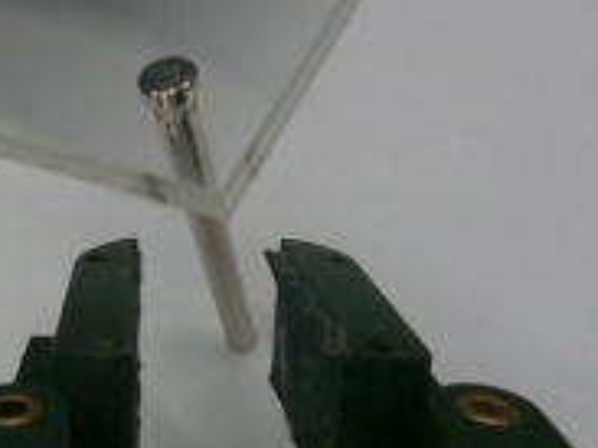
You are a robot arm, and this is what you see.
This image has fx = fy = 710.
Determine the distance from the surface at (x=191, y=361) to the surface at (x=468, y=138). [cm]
8.9 cm

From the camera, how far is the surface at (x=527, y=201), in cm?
17.5 cm

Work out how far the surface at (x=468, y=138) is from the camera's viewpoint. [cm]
18.5 cm

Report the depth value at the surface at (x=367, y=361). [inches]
2.8 in

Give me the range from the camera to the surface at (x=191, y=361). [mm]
141 mm

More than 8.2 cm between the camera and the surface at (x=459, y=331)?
yes

